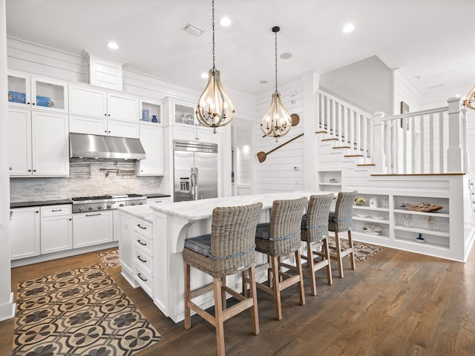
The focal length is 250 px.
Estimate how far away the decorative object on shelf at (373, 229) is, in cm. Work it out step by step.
Edges: (362, 227), (381, 231)
Real size: about 35.9 cm
Apparent size = sqrt((381 - 362)^2 + (231 - 227)^2) = 19 px
Distance from the camera = focal length * real size / apparent size = 250 * 35.9 / 19 = 472.4 cm
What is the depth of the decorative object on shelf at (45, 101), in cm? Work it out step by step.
Edges: (36, 101), (54, 103)
Real size: about 29.1 cm
Apparent size = sqrt((54 - 36)^2 + (103 - 101)^2) = 18 px
Distance from the camera = focal length * real size / apparent size = 250 * 29.1 / 18 = 404.2 cm
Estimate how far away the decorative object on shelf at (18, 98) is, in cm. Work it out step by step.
Edges: (8, 96), (26, 98)
Real size: about 26.9 cm
Apparent size = sqrt((26 - 8)^2 + (98 - 96)^2) = 18 px
Distance from the camera = focal length * real size / apparent size = 250 * 26.9 / 18 = 373.6 cm
